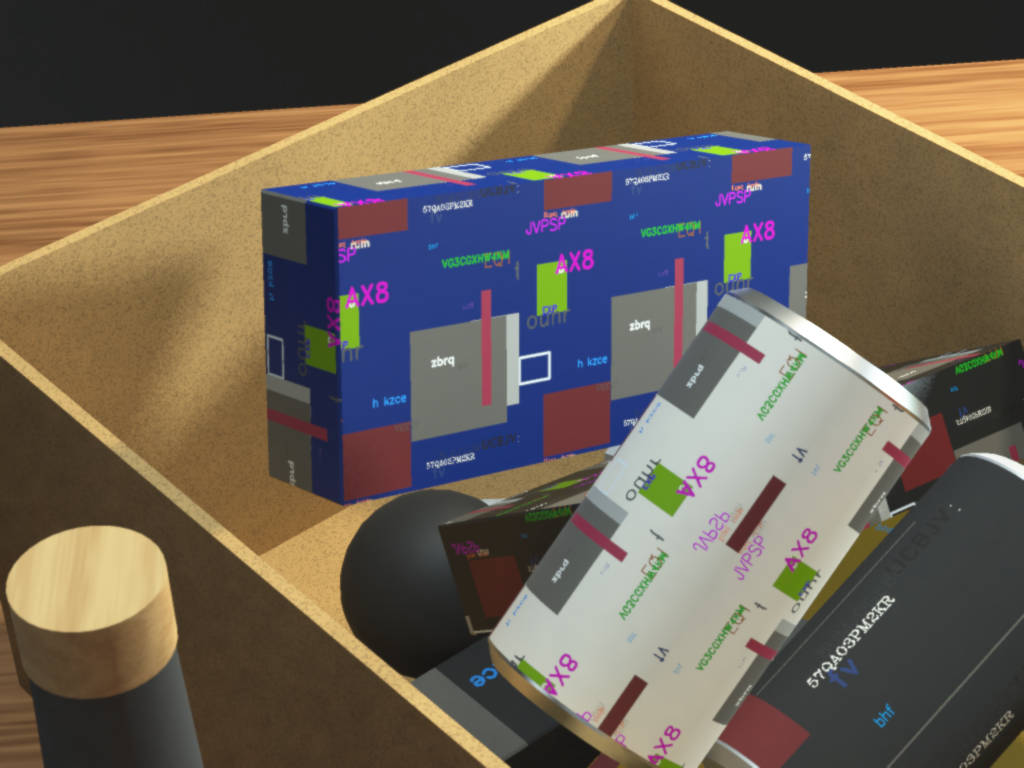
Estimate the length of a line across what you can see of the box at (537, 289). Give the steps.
Actual span ≈ 9.2 cm
Edges: (521, 157), (558, 458)
Apparent span = √((558 − 521)² + (458 − 157)²) = 303 px
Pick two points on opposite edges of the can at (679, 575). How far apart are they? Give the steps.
Actual span ≈ 12.1 cm
Edges: (572, 731), (841, 343)
Apparent span = √((841 − 572)² + (731 − 343)²) = 472 px
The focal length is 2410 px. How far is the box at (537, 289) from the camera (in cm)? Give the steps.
Distance = focal length × actual span ÷ apparent span = 2410 × 9.2 ÷ 303 = 73.2 cm
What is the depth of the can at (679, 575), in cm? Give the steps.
Distance = focal length × actual span ÷ apparent span = 2410 × 12.1 ÷ 472 = 61.8 cm
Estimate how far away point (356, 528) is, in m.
0.921
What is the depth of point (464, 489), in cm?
93.7
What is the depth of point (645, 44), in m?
0.913
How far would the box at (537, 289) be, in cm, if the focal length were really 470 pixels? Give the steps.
Distance = focal length × actual span ÷ apparent span = 470 × 9.2 ÷ 303 = 14.3 cm
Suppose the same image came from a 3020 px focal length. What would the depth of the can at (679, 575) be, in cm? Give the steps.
Distance = focal length × actual span ÷ apparent span = 3020 × 12.1 ÷ 472 = 77.4 cm
